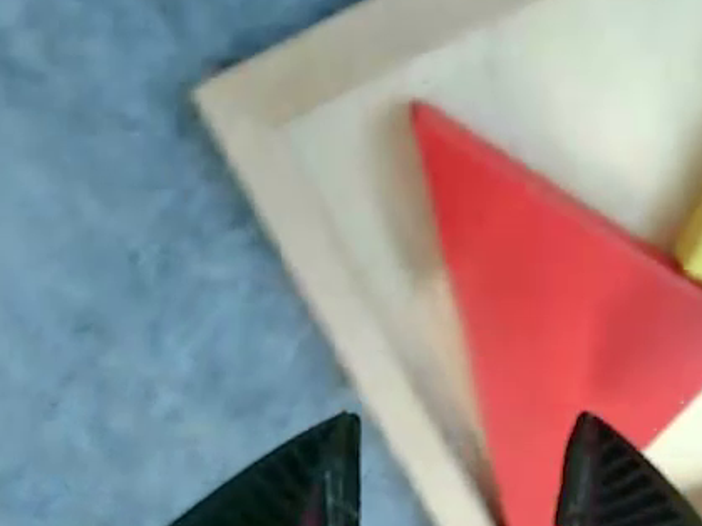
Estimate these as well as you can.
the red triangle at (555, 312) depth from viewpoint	127 millimeters
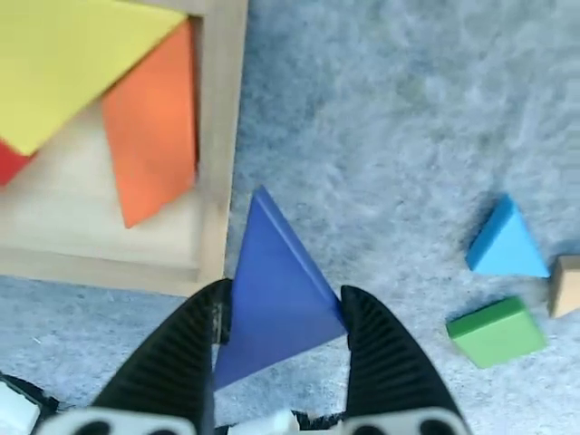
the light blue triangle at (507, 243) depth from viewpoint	148 millimeters
